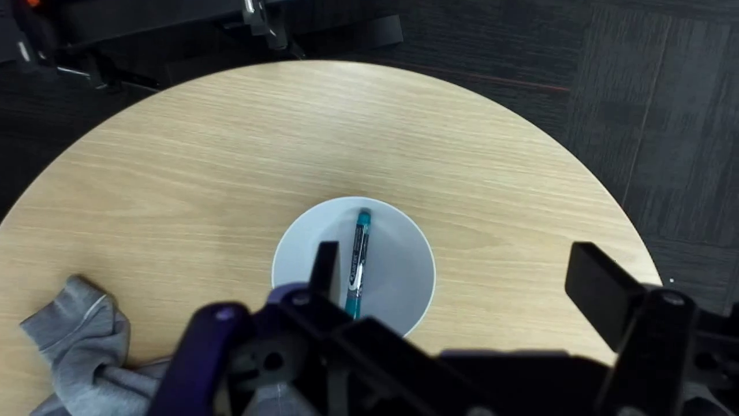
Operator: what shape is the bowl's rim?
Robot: The rim is round.
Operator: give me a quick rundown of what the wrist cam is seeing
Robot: A light wood table with a white bowl near the middle, and a teal-capped marker lying in the bowl. A crumpled grey cloth item sits at the lower left, and dark gripper parts cover the bottom of the view. The floor around the table is dark.
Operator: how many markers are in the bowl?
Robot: Just one
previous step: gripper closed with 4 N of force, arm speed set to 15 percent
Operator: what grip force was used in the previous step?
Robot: 4 N
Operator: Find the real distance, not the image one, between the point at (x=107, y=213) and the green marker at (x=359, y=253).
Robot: About 28.6 centimeters.
